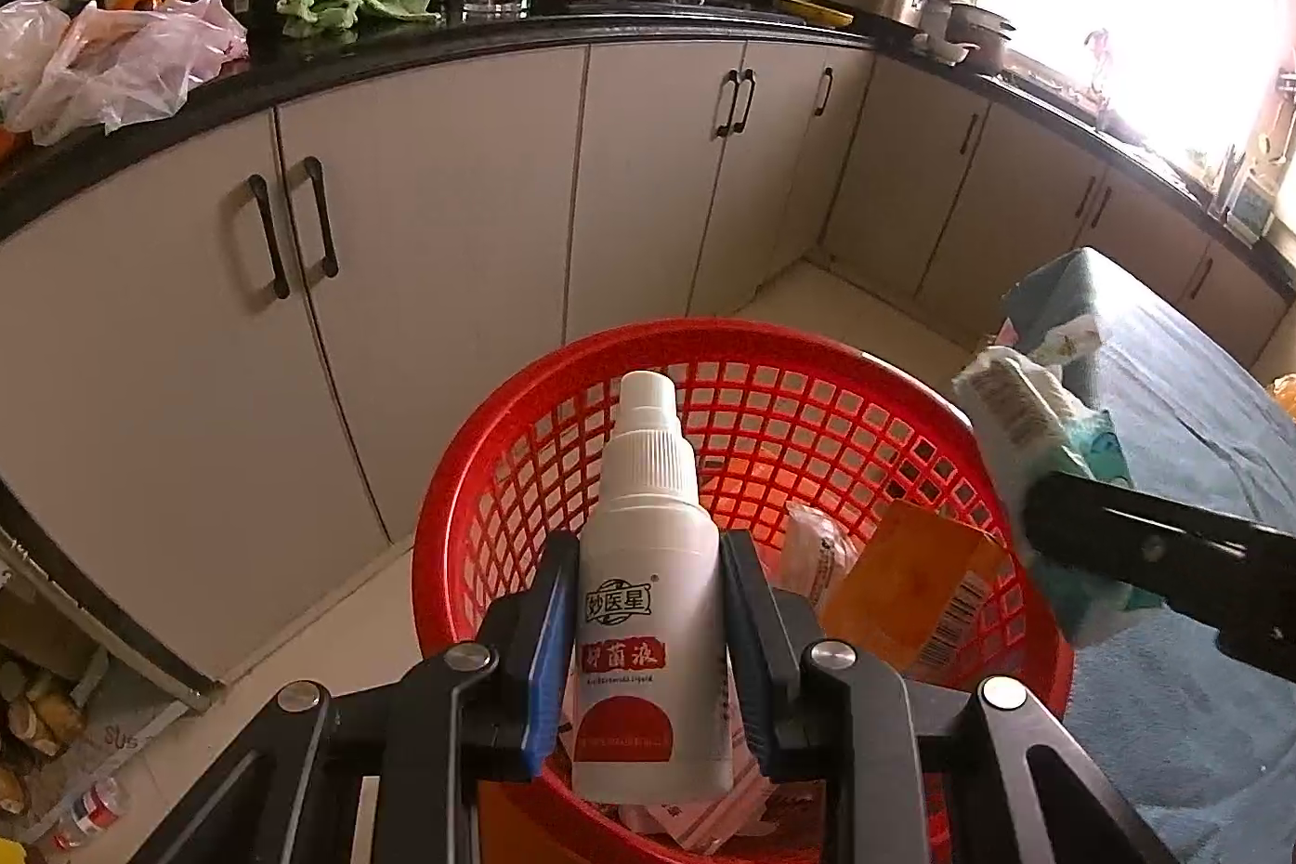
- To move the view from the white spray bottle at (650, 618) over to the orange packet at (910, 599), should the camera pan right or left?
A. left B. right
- B
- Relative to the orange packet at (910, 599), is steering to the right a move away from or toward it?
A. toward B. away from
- A
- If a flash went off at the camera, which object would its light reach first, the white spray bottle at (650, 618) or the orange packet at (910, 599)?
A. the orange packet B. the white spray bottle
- B
